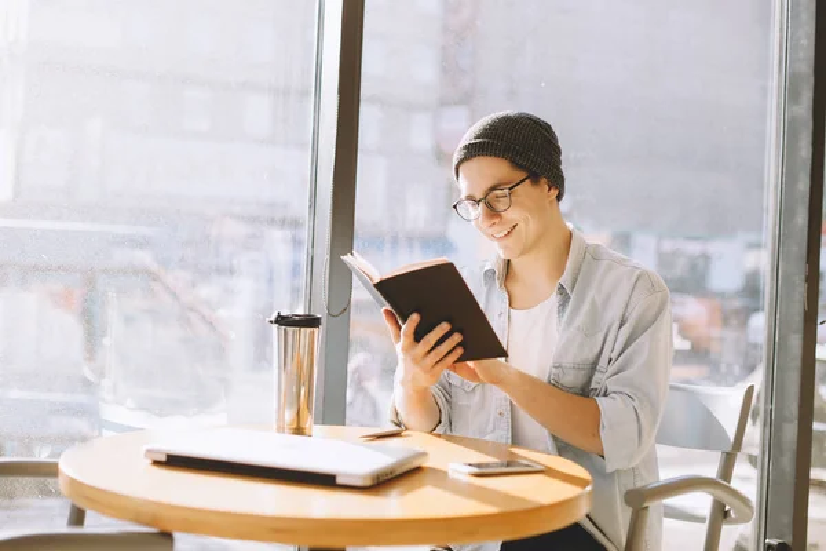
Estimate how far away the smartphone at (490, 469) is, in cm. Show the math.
Edges: (449, 471), (543, 466)
True size across the line of sight ~ 14.8 cm
Size in pixels = sqrt((543 - 449)**2 + (471 - 466)**2) = 94 px
Focal length ~ 1730 px
Distance from the camera = focal length * true size / size in pixels = 1730 * 14.8 / 94 = 272.4 cm
